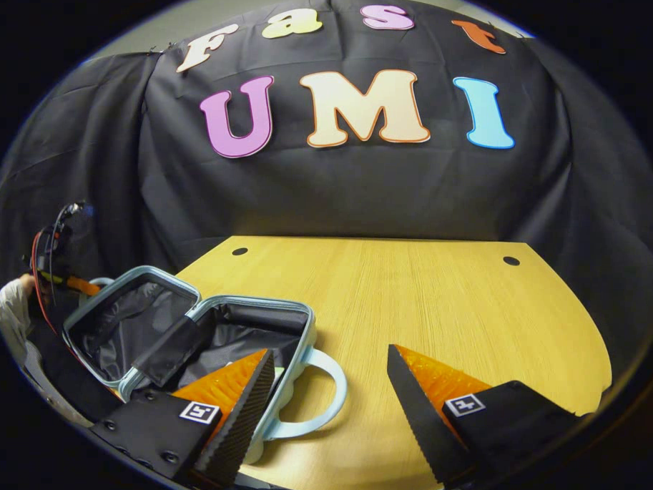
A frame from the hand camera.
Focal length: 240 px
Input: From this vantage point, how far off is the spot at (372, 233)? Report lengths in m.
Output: 0.732 meters
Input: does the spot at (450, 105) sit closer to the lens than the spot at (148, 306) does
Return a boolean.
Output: False
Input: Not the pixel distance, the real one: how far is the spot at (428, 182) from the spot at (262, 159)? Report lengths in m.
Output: 0.519 meters
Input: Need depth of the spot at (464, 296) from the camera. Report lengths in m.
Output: 0.444 meters
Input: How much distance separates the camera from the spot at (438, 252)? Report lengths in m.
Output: 0.632 meters
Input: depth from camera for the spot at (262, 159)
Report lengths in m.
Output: 0.665 meters
